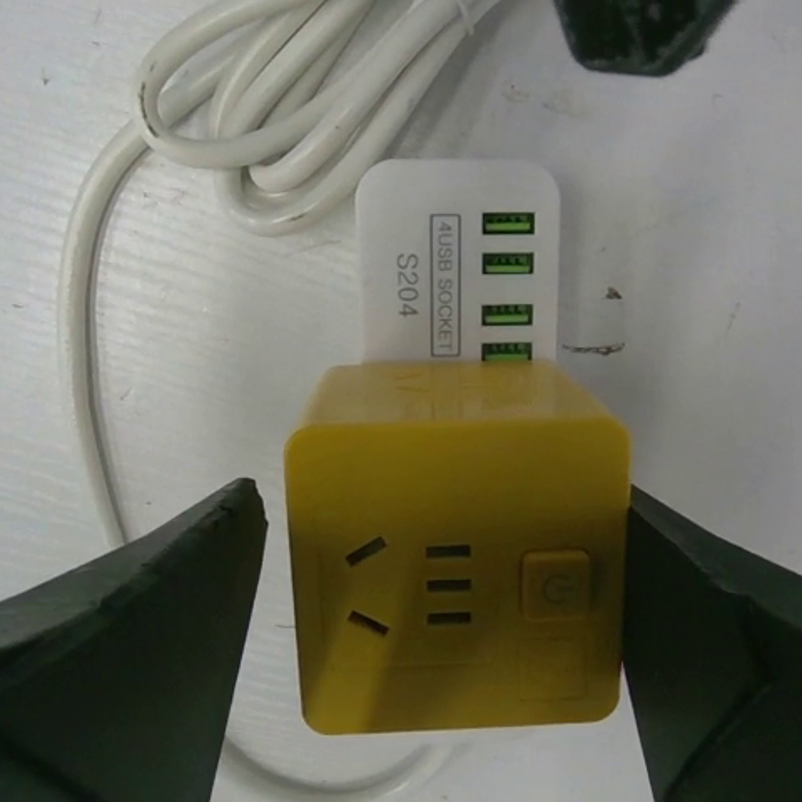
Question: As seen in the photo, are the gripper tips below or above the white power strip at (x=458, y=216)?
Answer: Below.

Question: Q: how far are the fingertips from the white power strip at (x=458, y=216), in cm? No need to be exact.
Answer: ~7 centimeters.

